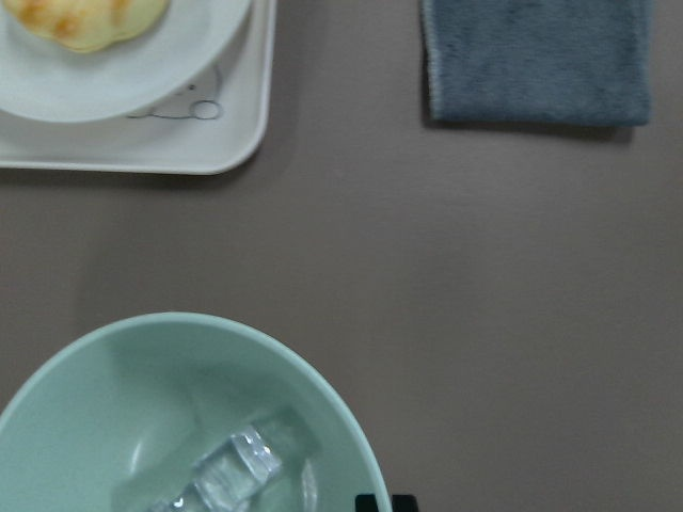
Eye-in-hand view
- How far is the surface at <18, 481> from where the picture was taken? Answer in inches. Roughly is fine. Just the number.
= 6
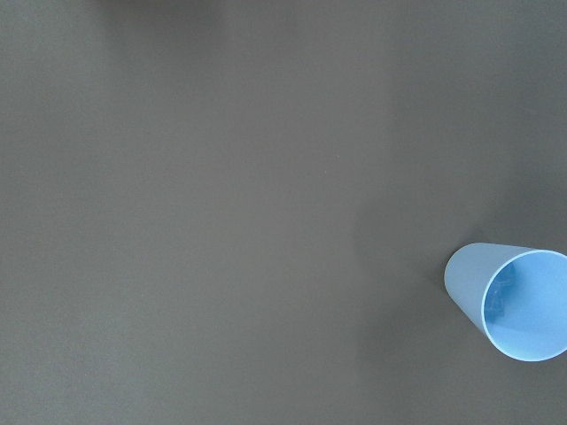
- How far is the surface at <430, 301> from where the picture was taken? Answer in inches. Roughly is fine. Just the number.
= 14
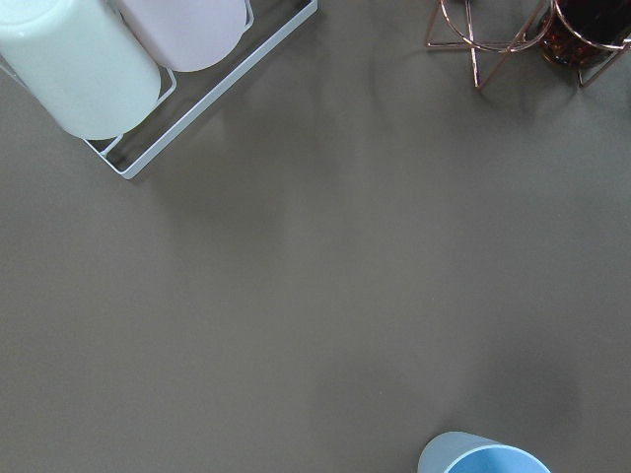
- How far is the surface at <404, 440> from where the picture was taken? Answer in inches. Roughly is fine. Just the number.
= 13
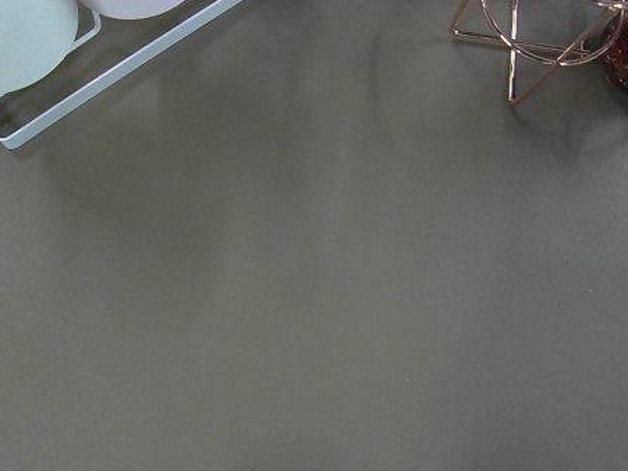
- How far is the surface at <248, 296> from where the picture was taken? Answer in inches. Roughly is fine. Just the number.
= 15
